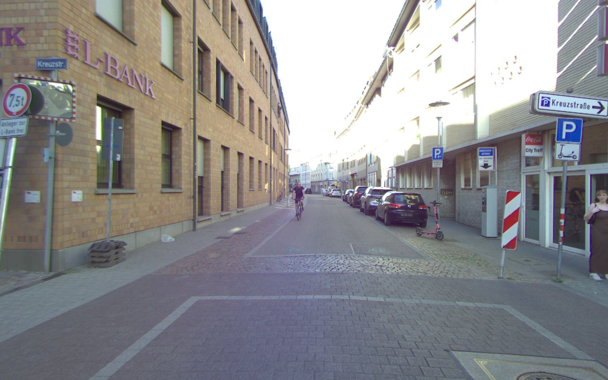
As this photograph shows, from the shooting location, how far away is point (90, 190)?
295 inches

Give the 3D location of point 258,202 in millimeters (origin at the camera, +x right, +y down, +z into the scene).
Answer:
(-3444, 874, 26126)

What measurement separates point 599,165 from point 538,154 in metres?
2.02

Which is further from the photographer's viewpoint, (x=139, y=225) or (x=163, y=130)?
(x=163, y=130)

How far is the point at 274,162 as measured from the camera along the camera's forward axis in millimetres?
37671

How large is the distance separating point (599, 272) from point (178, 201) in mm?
11310

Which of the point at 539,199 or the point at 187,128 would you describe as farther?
the point at 187,128

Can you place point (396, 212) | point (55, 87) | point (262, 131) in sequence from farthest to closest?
point (262, 131) > point (396, 212) > point (55, 87)

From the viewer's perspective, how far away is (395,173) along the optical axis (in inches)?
1071

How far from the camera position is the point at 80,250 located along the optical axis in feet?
23.6

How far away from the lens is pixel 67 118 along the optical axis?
6.37 m

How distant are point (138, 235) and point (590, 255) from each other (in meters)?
10.2

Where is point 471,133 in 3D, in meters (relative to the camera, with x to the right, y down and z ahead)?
(6.64, -2.14, 13.89)

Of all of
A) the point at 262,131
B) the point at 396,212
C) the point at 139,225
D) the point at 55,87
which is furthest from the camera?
the point at 262,131

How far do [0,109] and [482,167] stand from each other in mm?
12495

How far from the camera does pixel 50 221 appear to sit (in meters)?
6.50

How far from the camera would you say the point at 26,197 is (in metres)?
6.57

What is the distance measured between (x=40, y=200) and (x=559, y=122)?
9.66 m

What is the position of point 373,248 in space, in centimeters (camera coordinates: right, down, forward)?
(172, 138, 864)

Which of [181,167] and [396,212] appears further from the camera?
[396,212]

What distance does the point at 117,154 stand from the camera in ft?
29.6

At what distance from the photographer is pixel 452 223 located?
14870 mm

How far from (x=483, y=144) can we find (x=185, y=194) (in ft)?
34.2
